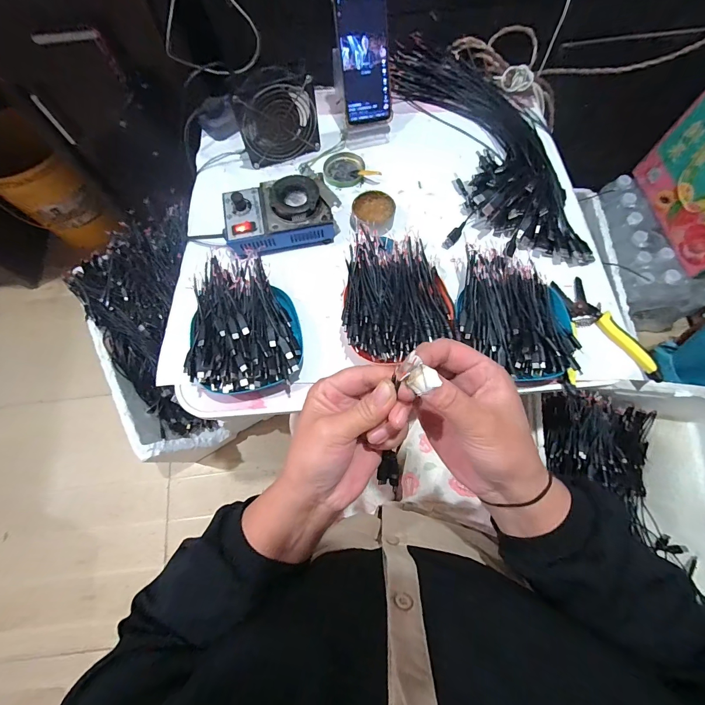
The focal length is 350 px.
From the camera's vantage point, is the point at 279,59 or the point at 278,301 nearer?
the point at 278,301

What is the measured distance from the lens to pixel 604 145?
885 millimetres

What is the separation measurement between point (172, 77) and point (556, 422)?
0.889 meters

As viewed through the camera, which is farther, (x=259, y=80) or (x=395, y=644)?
(x=259, y=80)

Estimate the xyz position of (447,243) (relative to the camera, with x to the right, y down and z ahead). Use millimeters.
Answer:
(138, -159, 508)

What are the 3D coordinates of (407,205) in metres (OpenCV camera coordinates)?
(0.086, -0.229, 0.540)

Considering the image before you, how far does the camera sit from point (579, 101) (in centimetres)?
85.8

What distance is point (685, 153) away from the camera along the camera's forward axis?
75.1cm

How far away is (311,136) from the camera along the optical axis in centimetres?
56.1

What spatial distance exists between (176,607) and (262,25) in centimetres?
74.4

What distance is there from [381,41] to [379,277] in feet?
1.252

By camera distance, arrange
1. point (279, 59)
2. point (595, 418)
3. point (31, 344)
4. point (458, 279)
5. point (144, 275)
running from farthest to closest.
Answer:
point (31, 344) > point (144, 275) > point (595, 418) > point (279, 59) > point (458, 279)

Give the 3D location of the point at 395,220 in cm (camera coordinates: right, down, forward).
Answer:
(6.6, -20.0, 53.0)

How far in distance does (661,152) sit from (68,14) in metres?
1.161

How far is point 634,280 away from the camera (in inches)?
32.61

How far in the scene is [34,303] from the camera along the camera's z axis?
1.071 metres

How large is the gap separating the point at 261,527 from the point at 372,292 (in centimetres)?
28.0

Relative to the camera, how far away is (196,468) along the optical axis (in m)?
0.907

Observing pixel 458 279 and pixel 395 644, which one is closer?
pixel 395 644

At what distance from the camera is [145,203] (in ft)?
2.510

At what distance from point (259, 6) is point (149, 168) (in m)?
0.353

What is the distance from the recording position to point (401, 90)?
0.620m

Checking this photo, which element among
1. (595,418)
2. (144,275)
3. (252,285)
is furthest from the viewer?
(144,275)
